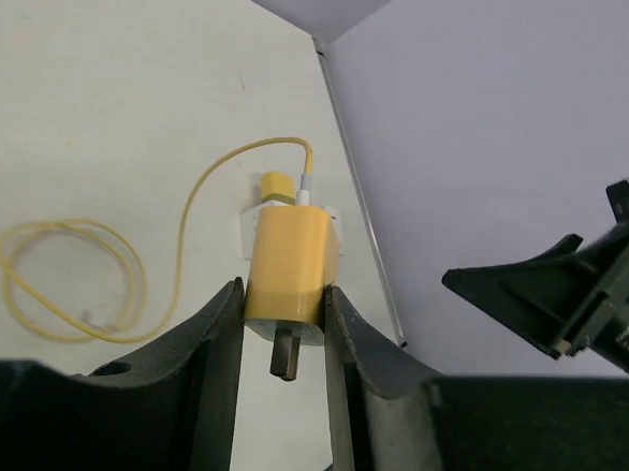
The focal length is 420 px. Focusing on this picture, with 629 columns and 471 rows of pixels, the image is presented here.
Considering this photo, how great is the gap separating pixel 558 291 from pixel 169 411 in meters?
0.31

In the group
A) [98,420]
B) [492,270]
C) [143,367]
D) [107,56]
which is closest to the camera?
[98,420]

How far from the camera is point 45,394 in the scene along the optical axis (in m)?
0.03

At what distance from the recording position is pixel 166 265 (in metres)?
0.42

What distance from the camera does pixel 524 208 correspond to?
0.69 metres

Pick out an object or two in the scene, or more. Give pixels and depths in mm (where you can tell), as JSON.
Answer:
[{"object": "thin yellow cable", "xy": [192, 197]}, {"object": "plug", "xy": [292, 264], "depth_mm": 148}]

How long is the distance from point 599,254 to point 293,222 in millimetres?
229

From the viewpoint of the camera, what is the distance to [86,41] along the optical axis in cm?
41.8

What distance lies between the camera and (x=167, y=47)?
50.7 cm

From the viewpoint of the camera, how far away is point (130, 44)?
462 mm

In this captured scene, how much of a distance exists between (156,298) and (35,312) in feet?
0.34

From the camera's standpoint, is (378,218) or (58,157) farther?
(378,218)

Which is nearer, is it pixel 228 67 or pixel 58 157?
pixel 58 157

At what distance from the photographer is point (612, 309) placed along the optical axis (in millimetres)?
277

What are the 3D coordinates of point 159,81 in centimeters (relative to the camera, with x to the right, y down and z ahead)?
(-17.9, -17.8, 48.1)

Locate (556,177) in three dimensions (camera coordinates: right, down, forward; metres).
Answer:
(0.378, -0.090, 0.663)

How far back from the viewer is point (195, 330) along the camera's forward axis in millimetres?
101

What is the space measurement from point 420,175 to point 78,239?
0.60 m
